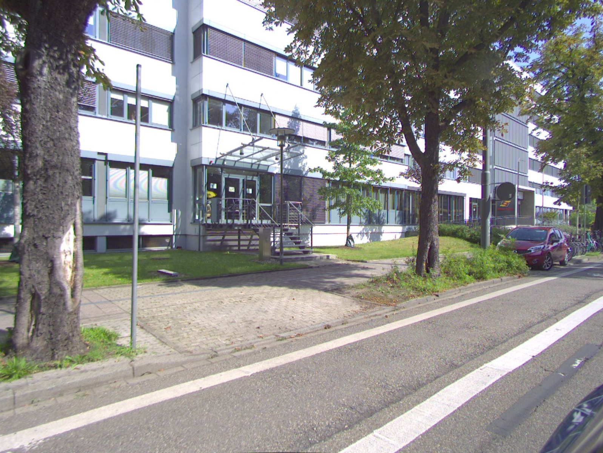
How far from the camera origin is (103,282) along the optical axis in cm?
828

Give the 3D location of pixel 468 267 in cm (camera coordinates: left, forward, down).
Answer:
(-439, 1007, 105)

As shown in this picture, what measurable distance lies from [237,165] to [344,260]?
710cm

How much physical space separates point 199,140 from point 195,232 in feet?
13.4

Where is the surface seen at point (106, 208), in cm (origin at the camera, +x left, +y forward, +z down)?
(832, 1560, -73)

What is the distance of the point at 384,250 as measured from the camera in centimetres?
1789

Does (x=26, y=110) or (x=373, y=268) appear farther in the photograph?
(x=373, y=268)

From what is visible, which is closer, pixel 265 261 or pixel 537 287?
pixel 537 287

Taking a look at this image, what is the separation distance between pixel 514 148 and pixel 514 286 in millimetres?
43104

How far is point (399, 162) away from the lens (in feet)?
88.8

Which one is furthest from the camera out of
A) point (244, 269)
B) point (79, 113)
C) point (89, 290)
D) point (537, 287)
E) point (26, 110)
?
point (244, 269)

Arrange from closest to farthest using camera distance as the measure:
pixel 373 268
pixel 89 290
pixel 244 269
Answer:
1. pixel 89 290
2. pixel 244 269
3. pixel 373 268

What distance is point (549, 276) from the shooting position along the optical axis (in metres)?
11.3

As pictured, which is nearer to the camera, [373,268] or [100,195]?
[373,268]

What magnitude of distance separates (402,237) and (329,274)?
14371 millimetres

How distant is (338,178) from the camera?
1896 cm

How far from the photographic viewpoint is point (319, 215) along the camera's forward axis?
21956 mm

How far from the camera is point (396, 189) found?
27.2 m

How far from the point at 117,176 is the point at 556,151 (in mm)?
30250

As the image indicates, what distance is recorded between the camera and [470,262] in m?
11.7

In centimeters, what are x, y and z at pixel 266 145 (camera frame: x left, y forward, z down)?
(179, 1901, -399)

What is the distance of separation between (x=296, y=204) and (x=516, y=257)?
1137cm

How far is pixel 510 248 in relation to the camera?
12.7 m
